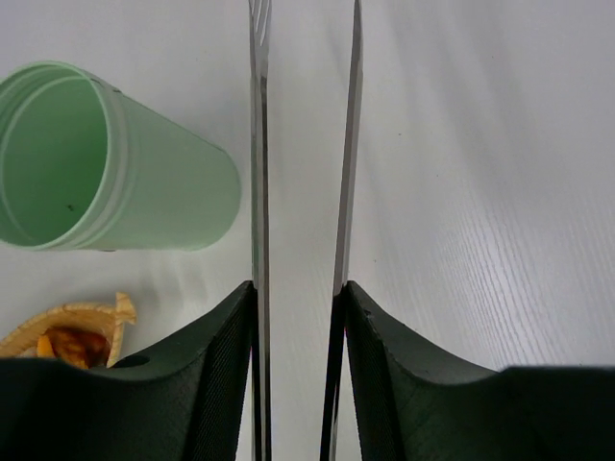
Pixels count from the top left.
distance camera the surface at (578, 392)
Answer in mm. Return JSON. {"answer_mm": 32}
The surface at (395, 174) and the surface at (416, 442): distance? Answer in mm. Return JSON. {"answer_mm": 262}
Estimate how far from the lens the surface at (395, 174) is. Answer in mm. Return JSON. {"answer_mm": 302}
